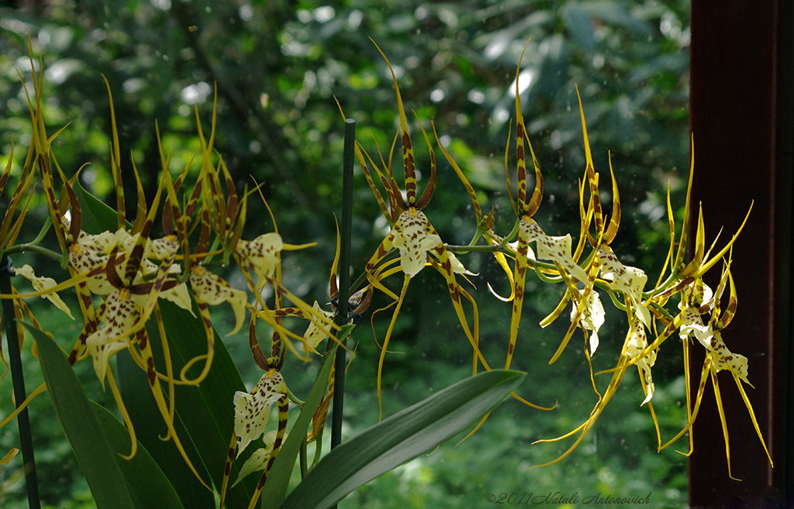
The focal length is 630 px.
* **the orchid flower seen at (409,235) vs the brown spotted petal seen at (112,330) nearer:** the brown spotted petal
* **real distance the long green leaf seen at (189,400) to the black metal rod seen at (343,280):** 0.140 m
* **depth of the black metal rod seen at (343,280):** 0.404 m
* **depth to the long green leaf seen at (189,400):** 0.433 m
